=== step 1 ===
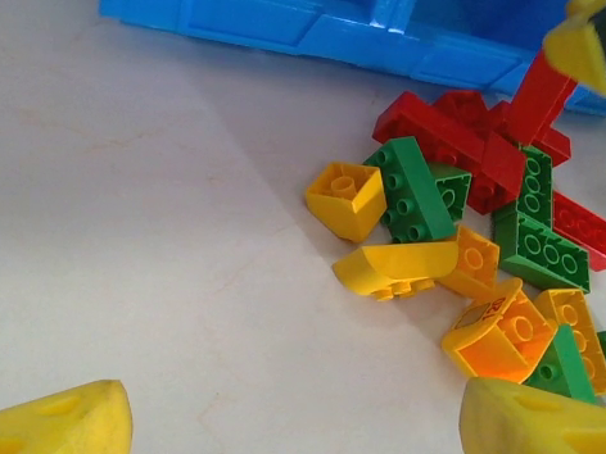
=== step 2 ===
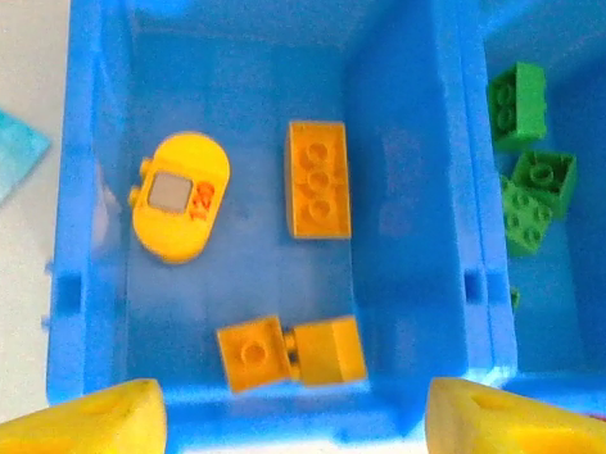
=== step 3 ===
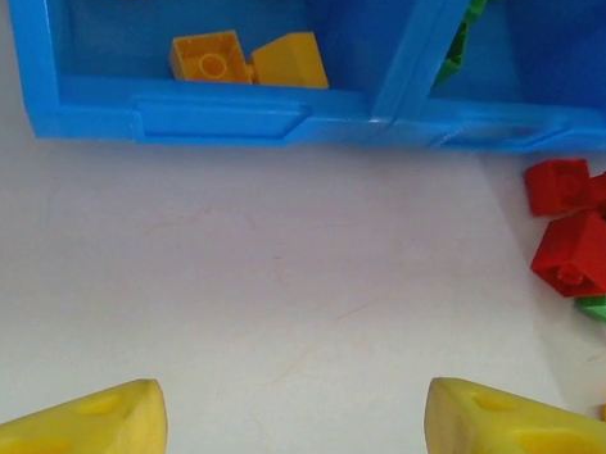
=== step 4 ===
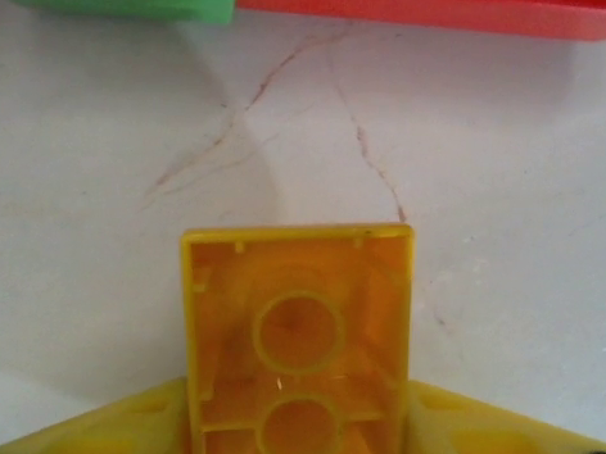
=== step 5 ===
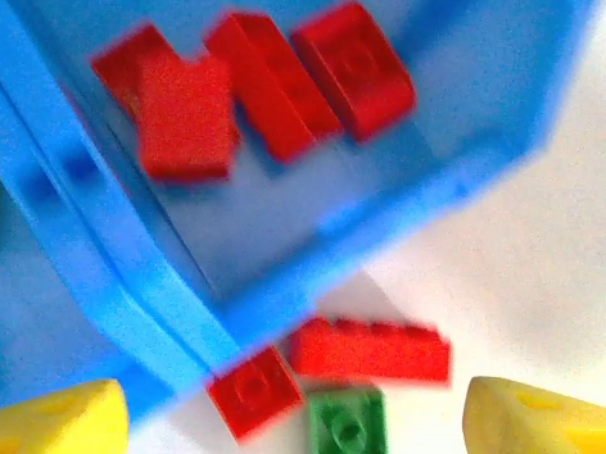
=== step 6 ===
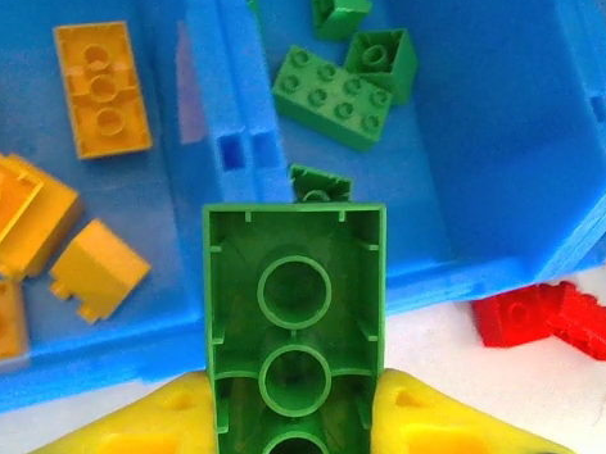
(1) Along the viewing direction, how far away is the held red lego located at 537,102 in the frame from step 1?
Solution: About 27.6 centimeters.
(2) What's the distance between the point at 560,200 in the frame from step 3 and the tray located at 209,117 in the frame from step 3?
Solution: Looks like 21.6 centimeters.
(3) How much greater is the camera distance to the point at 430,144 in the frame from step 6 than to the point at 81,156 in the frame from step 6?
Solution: Close to 8.1 centimeters.
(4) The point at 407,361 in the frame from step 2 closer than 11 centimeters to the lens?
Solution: no
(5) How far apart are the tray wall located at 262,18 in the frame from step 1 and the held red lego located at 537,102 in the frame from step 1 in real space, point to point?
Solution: It comes to 15.6 centimeters.
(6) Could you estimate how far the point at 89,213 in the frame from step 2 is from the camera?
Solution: It's roughly 16.2 centimeters from the lens.
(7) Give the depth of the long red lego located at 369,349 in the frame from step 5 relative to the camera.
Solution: Roughly 20.4 centimeters from the viewpoint.
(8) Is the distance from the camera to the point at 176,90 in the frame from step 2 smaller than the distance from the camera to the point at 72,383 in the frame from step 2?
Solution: no
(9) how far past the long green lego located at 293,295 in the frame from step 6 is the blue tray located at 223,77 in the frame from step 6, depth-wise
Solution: 5.8 centimeters more distance.
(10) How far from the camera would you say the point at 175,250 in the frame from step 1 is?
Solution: Close to 24.3 centimeters.
